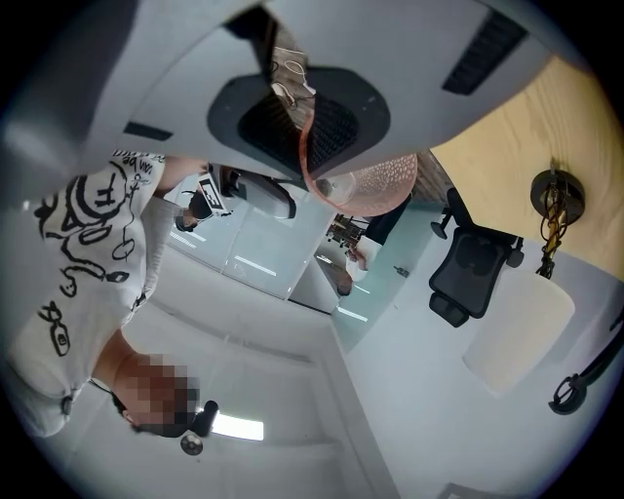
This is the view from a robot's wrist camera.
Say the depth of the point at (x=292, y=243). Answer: 2.05 m from the camera.
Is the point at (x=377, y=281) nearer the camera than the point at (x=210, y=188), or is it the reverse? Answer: I'd say the point at (x=210, y=188).
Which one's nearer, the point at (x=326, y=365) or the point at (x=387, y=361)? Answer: It's the point at (x=387, y=361).
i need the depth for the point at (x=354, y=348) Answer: Somewhere near 1.74 m.
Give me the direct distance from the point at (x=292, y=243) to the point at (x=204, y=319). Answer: I'd say 2.09 m.
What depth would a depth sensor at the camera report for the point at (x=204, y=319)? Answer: 2.14 m, roughly.
